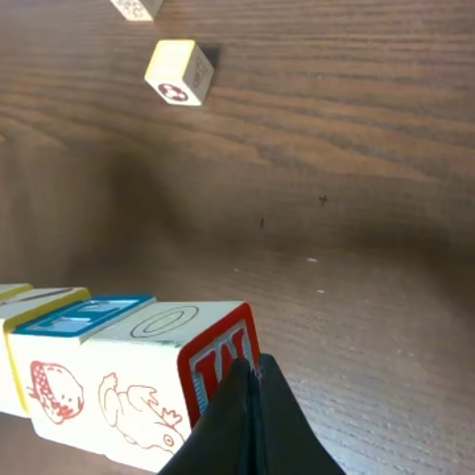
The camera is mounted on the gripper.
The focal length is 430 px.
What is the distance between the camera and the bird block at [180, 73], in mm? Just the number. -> 277
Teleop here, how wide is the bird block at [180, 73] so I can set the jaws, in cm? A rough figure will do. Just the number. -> 4
